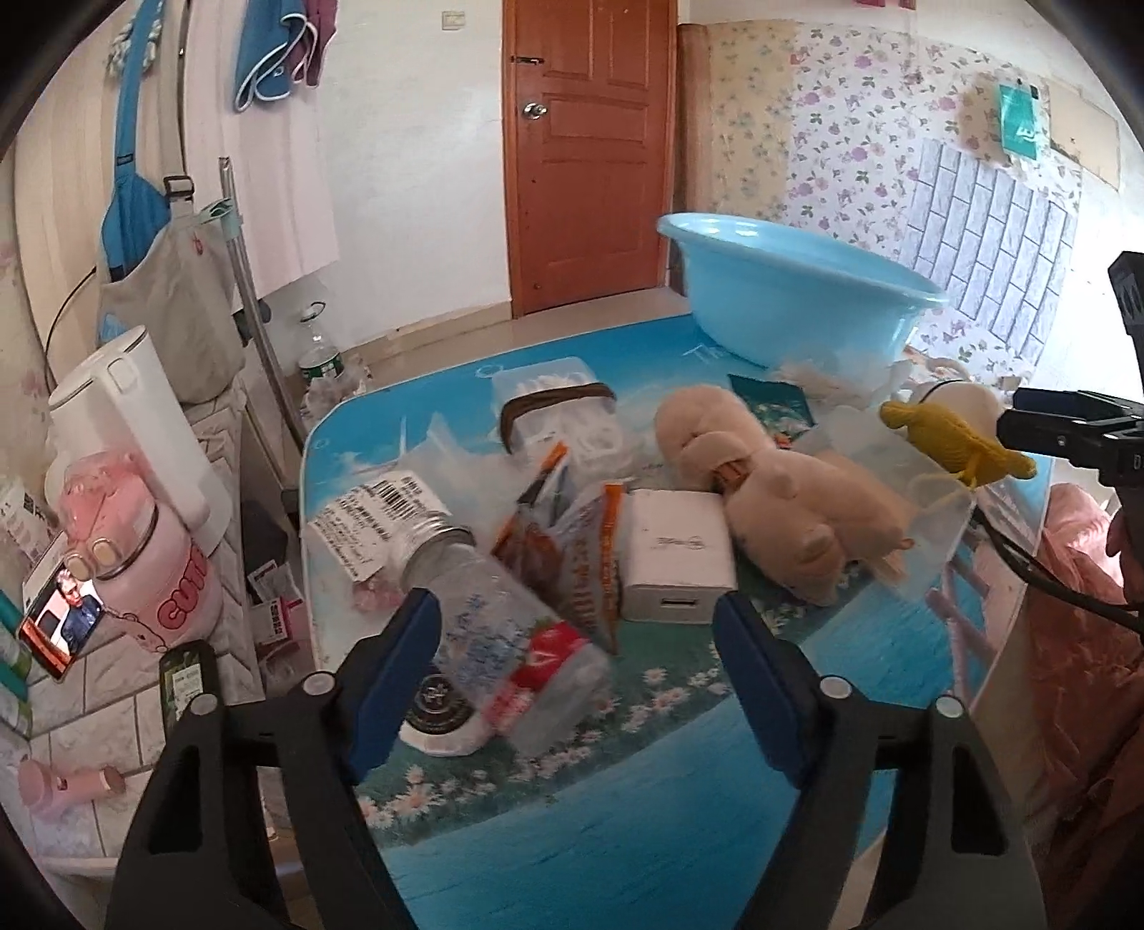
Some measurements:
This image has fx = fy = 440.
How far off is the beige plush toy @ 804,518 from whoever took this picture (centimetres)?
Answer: That's 13.7 cm.
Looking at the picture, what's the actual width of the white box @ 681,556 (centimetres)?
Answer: The white box @ 681,556: about 3.7 cm.
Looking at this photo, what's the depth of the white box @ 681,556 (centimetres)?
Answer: Somewhere near 14.3 cm.
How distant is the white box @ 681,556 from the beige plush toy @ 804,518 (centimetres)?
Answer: Close to 4.6 cm.
